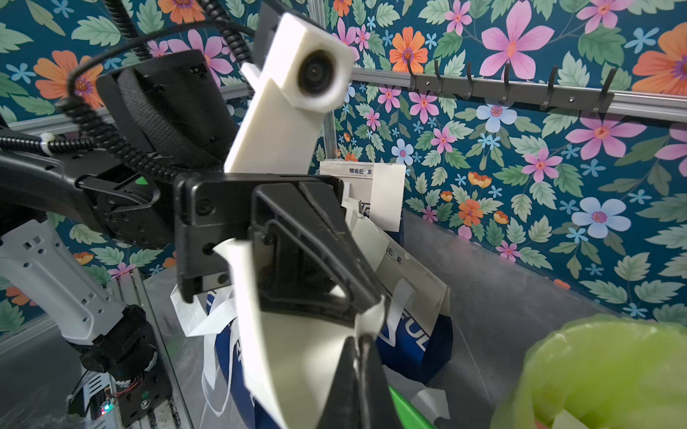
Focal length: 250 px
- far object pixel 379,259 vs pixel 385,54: pixel 385,54
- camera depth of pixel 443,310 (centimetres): 32.6
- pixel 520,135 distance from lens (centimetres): 53.9
